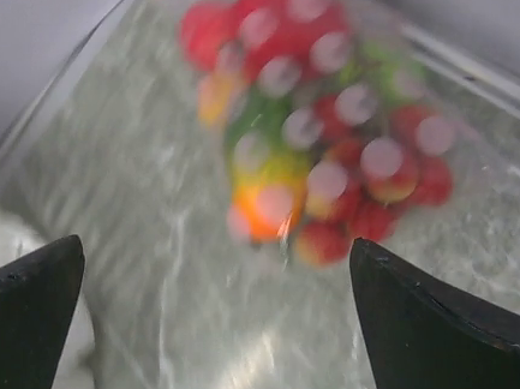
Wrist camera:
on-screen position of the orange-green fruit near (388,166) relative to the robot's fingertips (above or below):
above
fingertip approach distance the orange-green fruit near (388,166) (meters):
0.139
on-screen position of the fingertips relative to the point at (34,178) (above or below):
below
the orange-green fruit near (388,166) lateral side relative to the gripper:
right
